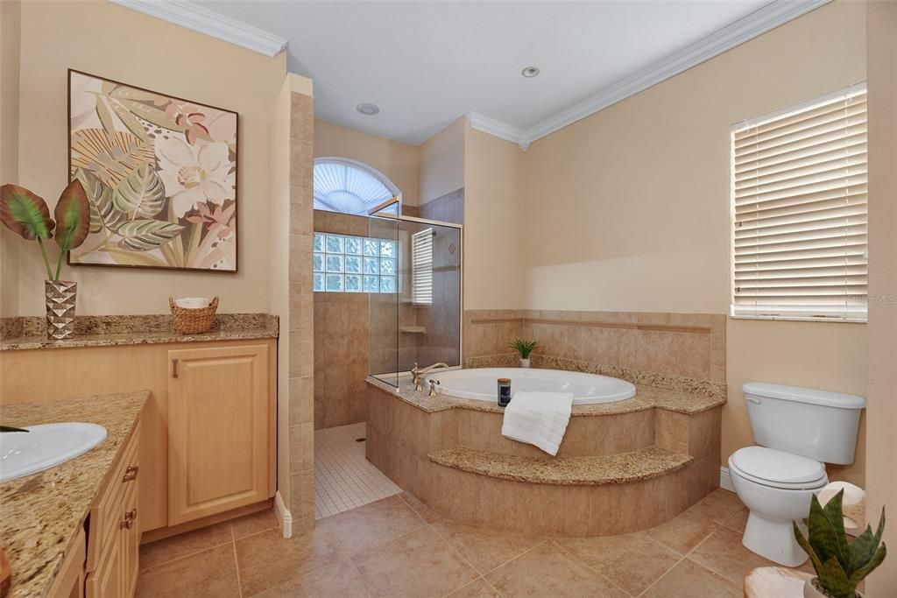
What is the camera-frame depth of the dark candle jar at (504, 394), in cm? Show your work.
Edge pixels: (503, 378), (504, 407)
True size across the line of sight ≈ 17.7 cm
Apparent size = sqrt((504 - 503)^2 + (407 - 378)^2) = 29 px
Focal length ≈ 390 px
Depth = focal length * true size / apparent size = 390 * 17.7 / 29 = 238.0 cm
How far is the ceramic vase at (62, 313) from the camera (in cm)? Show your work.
Edge pixels: (61, 280), (59, 340)
True size across the line of sight ≈ 26.9 cm
Apparent size = sqrt((61 - 59)^2 + (340 - 280)^2) = 60 px
Depth = focal length * true size / apparent size = 390 * 26.9 / 60 = 174.8 cm
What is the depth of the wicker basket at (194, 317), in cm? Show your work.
Edge pixels: (169, 302), (219, 302)
True size across the line of sight ≈ 25.8 cm
Apparent size = 219 - 169 = 50 px
Depth = focal length * true size / apparent size = 390 * 25.8 / 50 = 201.2 cm
